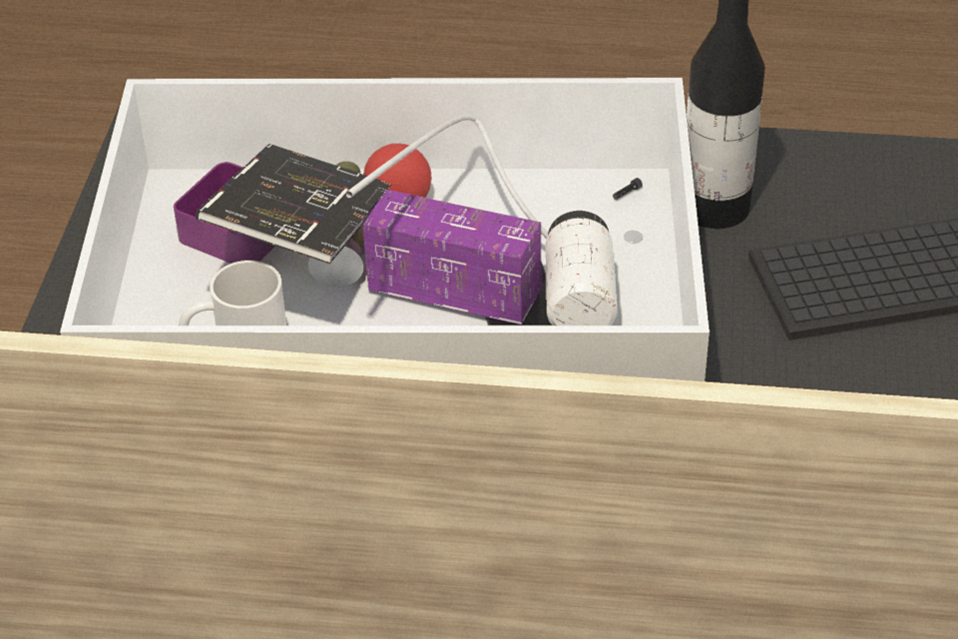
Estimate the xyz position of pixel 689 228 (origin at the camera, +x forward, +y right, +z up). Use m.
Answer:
(1.832, 0.206, 0.089)

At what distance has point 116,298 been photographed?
1.935 m

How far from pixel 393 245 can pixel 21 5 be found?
214.9 cm

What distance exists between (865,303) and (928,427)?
503 mm

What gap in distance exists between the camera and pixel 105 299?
1.884m

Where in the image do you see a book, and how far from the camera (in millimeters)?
[293, 203], 1865 millimeters

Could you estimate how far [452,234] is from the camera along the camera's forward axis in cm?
186.5

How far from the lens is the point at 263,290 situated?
1.866 m

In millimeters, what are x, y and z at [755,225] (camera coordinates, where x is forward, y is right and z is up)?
(2020, 299, 102)

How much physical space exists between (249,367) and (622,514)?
0.324 metres

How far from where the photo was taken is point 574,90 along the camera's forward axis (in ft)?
6.623

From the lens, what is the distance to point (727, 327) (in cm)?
190.2

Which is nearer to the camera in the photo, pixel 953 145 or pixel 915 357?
pixel 915 357

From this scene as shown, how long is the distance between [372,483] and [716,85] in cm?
61.3

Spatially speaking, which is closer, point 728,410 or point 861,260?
point 728,410

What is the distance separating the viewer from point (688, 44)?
3.647 m

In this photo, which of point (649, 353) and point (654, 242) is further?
point (654, 242)

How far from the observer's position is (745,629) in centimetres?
159.9

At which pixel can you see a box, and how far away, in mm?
(453, 256), 1864 mm
